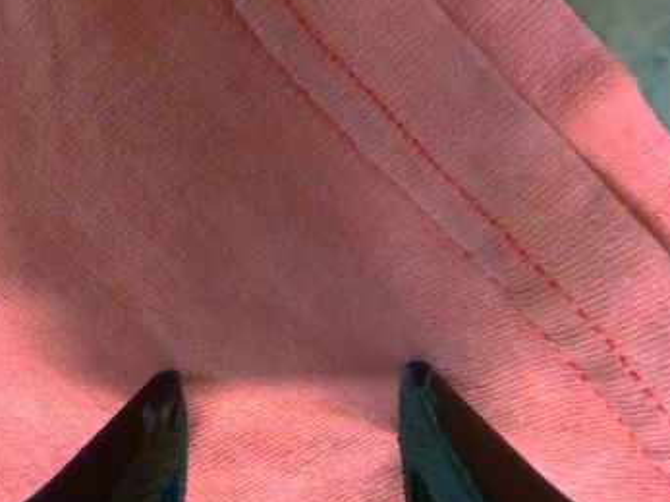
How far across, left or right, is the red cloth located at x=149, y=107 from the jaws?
18 mm left
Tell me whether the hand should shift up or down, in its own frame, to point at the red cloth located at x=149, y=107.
up
